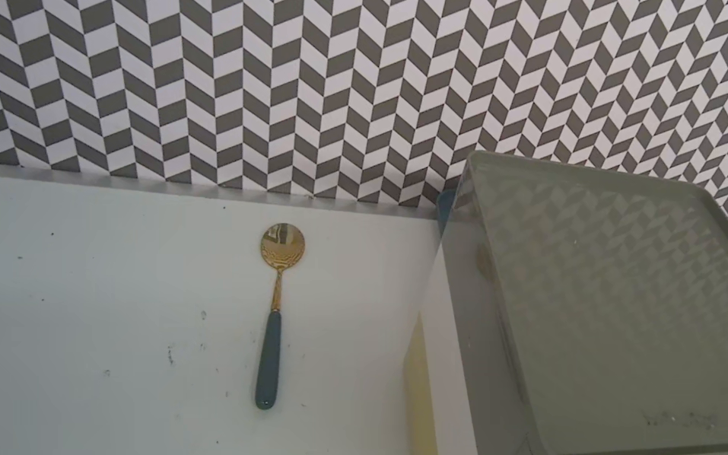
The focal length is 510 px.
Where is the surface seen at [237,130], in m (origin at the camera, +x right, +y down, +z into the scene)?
(-0.123, -0.095, 0.570)

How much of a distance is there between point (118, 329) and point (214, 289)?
0.078m

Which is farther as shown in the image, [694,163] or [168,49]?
[694,163]

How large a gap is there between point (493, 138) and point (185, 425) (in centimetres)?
40.5

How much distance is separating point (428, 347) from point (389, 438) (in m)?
0.088

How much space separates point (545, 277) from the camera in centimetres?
27.2

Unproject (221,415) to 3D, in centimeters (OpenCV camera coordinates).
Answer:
(-10.2, 13.5, 42.9)

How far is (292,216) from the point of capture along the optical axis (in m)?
0.585

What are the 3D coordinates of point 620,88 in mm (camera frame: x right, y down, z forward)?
(304, -153, 547)

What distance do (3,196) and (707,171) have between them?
2.638ft

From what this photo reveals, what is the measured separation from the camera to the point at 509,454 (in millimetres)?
237

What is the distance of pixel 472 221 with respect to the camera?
1.021 feet

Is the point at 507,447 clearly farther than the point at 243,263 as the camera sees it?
No

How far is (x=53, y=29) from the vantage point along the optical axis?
0.502 m

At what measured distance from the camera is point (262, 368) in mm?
447

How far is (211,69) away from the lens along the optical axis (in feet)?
1.728

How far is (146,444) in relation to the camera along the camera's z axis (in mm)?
410

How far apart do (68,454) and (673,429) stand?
0.388m

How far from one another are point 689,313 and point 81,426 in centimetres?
41.7

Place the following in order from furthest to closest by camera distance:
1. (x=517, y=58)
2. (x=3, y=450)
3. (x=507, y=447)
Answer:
(x=517, y=58) > (x=3, y=450) > (x=507, y=447)

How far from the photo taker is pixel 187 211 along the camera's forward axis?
568 millimetres

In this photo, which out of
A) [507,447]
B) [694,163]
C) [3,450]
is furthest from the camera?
[694,163]
